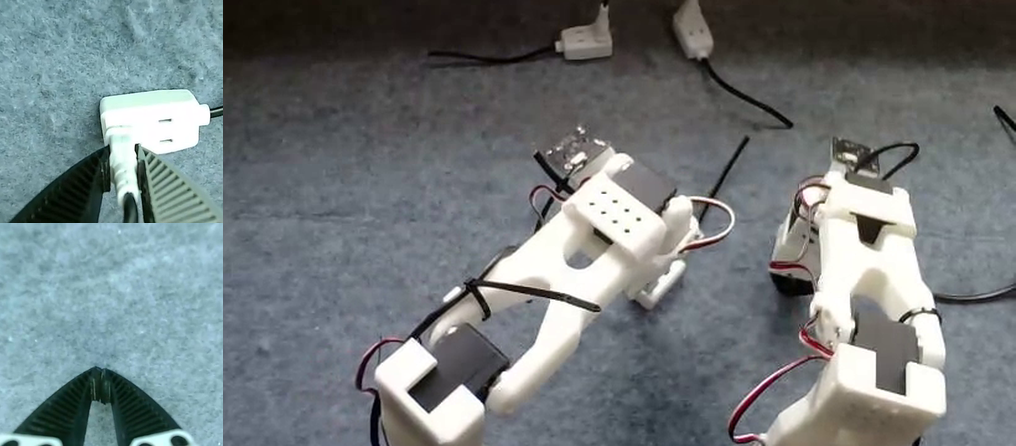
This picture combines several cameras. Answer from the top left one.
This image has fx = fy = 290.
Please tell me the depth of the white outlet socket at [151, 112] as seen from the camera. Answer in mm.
About 152 millimeters
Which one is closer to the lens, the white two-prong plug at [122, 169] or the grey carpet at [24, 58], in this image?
The white two-prong plug
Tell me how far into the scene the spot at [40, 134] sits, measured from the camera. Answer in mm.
About 171 millimeters
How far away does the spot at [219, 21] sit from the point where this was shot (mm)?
About 156 millimeters
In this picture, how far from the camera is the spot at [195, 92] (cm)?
About 17.0 centimeters
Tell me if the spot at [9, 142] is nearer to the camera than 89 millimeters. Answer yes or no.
No
